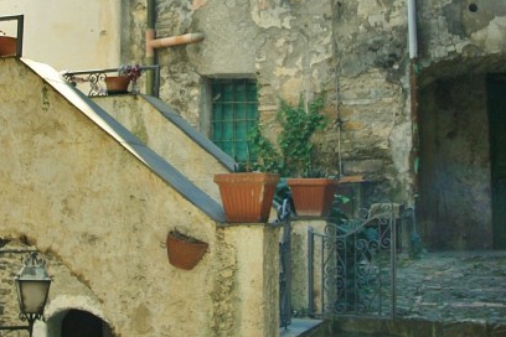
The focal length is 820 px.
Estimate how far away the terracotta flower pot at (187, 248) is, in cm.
581.2
